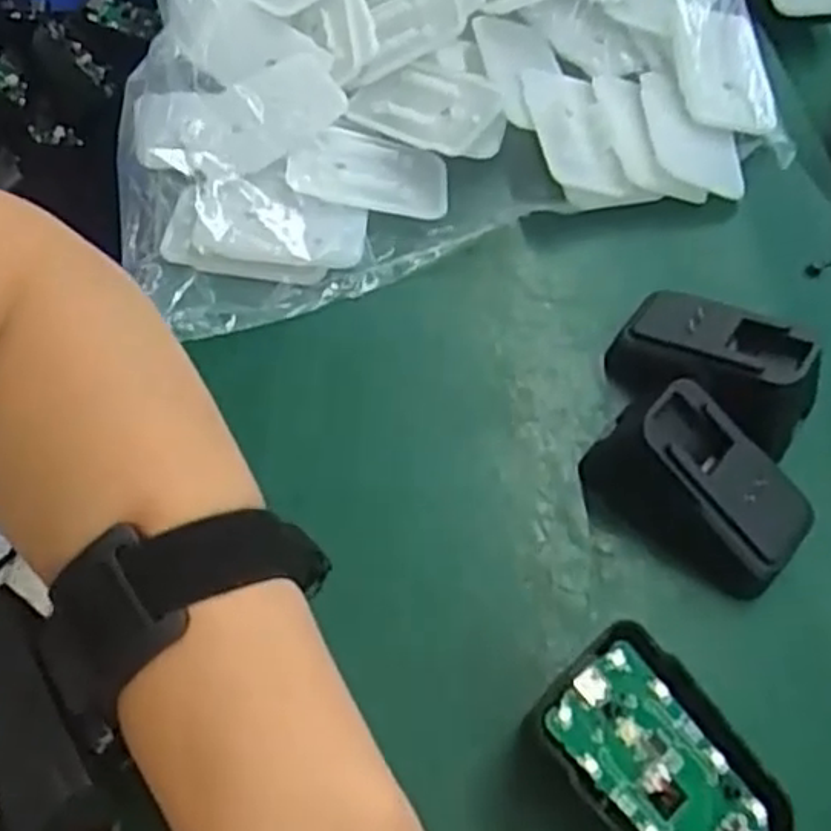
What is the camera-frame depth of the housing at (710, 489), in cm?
30.1
